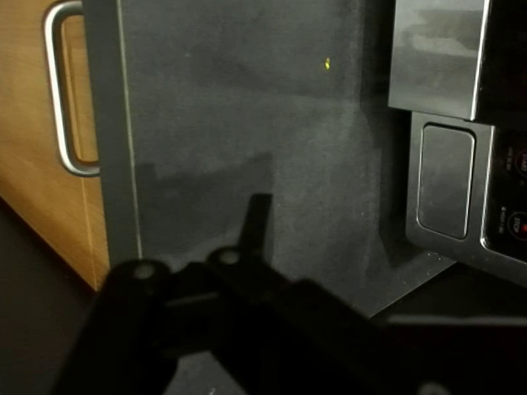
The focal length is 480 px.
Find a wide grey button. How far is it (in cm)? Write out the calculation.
Pixel: (446, 142)
Edge pixels: (440, 232), (449, 128)
Apparent size = √((449 - 440)² + (232 - 128)²) = 104 px
Physical size ≈ 6.5 cm
Depth = focal length × physical size / apparent size = 480 × 6.5 / 104 = 30.0 cm
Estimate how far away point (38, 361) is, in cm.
36.2
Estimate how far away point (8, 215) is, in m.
0.654
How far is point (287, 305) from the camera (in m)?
0.090
